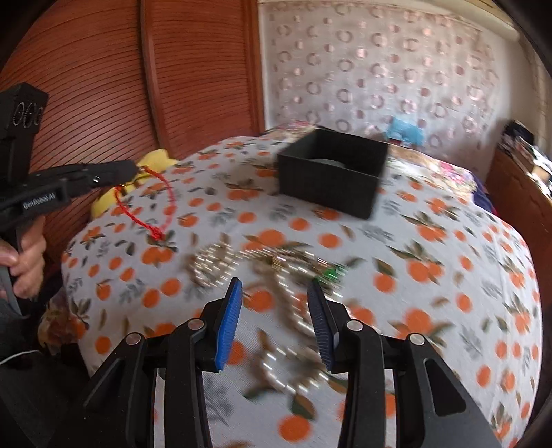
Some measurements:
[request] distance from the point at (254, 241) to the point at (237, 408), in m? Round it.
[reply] 0.16 m
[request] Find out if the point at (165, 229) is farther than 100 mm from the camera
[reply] yes
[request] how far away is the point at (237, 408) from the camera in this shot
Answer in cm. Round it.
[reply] 10 cm
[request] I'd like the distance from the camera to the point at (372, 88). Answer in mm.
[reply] 1475 mm
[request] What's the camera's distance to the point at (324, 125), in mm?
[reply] 1977 mm
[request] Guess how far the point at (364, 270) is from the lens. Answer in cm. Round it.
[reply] 18 cm
